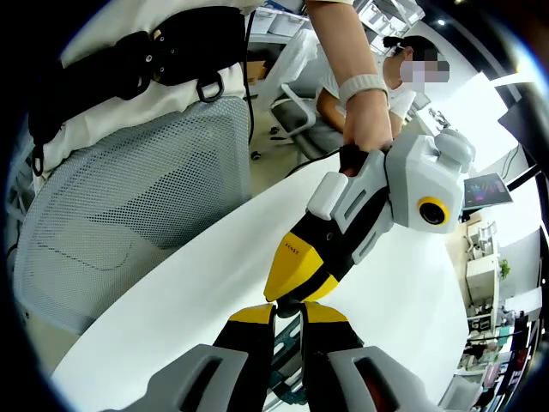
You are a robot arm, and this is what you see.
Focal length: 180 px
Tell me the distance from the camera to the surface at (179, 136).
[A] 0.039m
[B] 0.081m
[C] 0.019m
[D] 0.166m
D
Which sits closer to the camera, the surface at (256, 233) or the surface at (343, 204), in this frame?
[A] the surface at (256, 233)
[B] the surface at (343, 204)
B
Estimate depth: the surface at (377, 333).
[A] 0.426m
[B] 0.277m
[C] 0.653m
B
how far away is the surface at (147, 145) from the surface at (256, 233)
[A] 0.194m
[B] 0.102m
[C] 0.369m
A
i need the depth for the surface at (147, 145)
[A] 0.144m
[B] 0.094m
A
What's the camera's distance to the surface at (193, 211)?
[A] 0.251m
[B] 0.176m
A
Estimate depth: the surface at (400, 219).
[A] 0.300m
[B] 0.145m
B
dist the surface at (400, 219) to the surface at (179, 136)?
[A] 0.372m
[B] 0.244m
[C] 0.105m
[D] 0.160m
B
